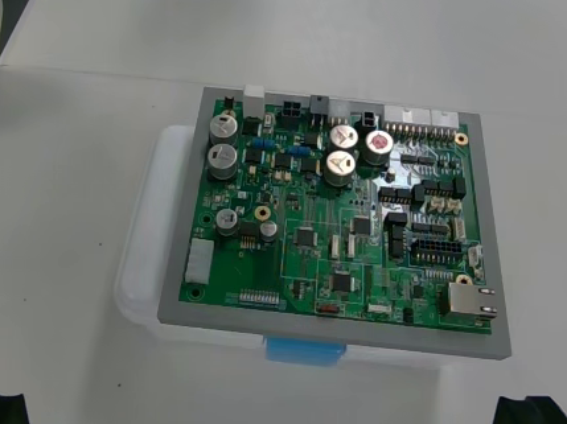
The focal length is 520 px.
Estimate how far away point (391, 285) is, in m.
0.295
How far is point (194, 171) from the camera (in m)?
0.329
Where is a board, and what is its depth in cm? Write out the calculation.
Pixel: (399, 239)
Opposite edges: (198, 196), (479, 225)
Size in pixels = √((479 - 198)² + (225 - 196)²) = 282 px
Actual size ≈ 17.2 cm
Depth = focal length · actual size / size in pixels = 520 · 17.2 / 282 = 31.7 cm
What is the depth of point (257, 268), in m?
0.298
